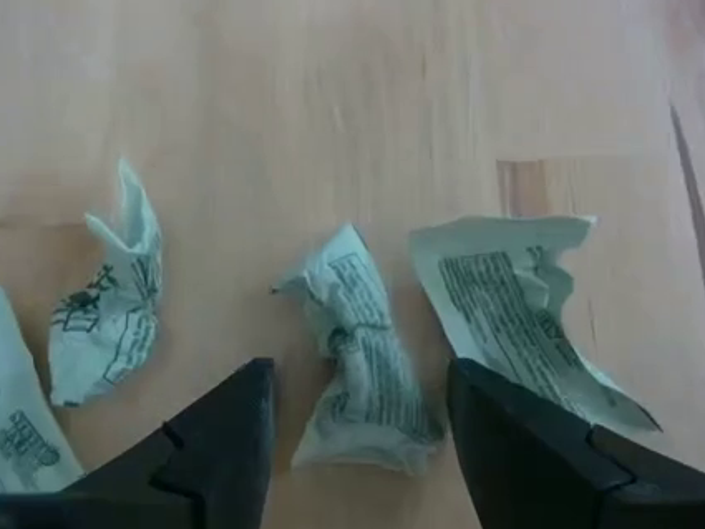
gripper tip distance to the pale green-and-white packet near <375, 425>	0.008 m
